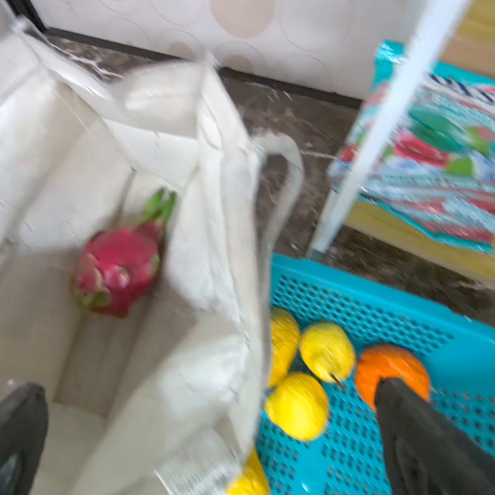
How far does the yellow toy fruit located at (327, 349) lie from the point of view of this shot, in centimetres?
35.0 centimetres.

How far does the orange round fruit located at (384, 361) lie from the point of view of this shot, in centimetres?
34.1 centimetres.

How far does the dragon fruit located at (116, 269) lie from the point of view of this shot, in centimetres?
36.1 centimetres.

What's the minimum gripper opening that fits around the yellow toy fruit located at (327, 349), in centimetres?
5.0 centimetres.

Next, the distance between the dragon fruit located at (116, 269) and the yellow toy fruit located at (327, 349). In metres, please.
0.235 metres.

